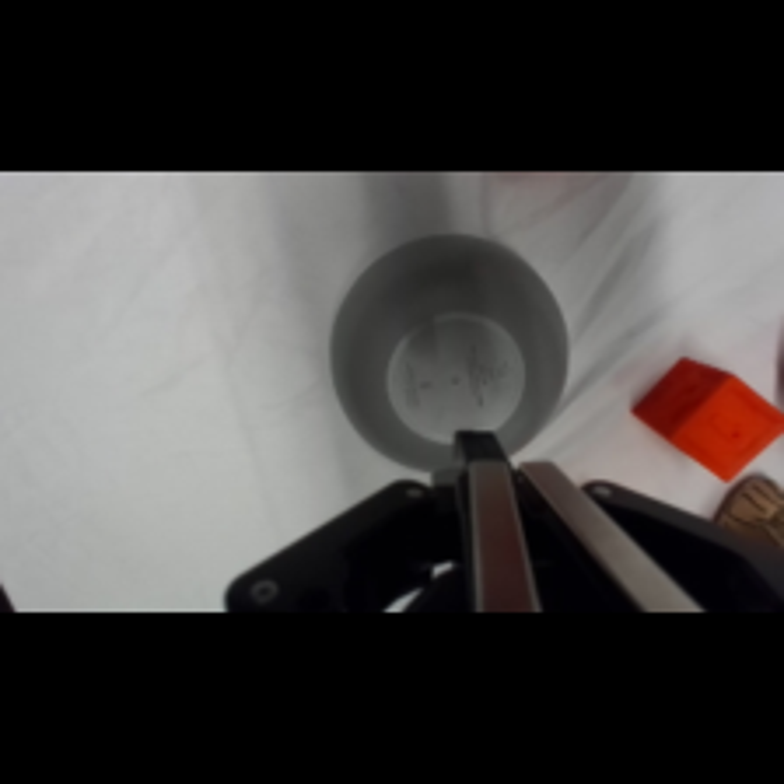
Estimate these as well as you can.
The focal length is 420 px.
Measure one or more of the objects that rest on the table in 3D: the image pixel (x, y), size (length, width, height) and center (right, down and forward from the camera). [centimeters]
- gray metal cup: [442, 337], [15.4, 14.7, 6.4], [3.8, -2.7, 28.9] cm

